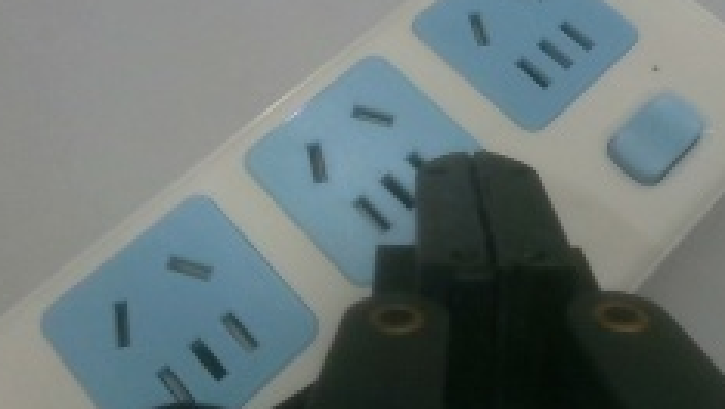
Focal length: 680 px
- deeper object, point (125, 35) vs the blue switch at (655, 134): point (125, 35)
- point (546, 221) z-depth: 82 millimetres
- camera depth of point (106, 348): 114 millimetres
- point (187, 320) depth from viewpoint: 114 millimetres
